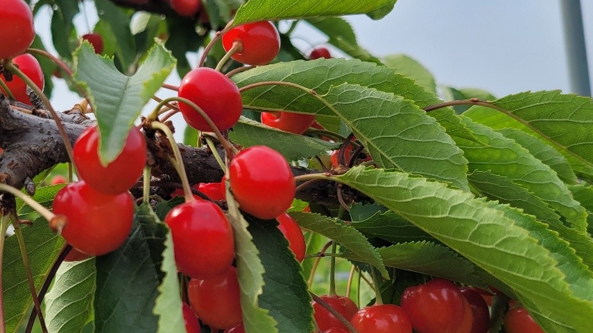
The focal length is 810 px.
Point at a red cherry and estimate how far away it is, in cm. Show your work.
Pixel: (200, 239)
Endpoints: (187, 202), (213, 275)
Size in the image = sqrt((213 - 187)^2 + (275 - 202)^2) = 77 px
Real size: about 2.1 cm
Distance = focal length * real size / size in the image = 810 * 2.1 / 77 = 22.1 cm
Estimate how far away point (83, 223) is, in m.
0.22
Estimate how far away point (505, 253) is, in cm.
22.1
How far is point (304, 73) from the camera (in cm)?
27.7
